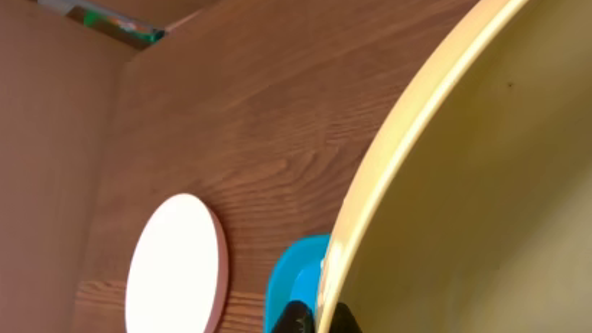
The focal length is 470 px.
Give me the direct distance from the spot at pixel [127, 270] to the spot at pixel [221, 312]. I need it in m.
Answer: 0.22
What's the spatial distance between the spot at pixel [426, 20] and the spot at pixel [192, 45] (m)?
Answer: 0.39
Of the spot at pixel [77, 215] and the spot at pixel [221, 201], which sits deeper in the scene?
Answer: spot at pixel [77, 215]
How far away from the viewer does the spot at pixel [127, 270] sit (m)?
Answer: 0.62
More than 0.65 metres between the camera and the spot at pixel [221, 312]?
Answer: No
